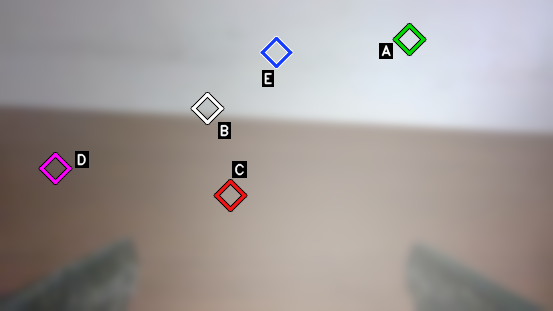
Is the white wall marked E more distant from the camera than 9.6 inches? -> yes
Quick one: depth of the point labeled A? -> Maybe 21.9 inches.
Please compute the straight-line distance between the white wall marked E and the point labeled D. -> I'd say 16.7 inches.
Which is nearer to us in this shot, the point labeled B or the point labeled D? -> the point labeled D
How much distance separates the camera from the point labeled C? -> It's about 15.2 inches away.
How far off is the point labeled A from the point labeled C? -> Straight line: 18.3 inches.
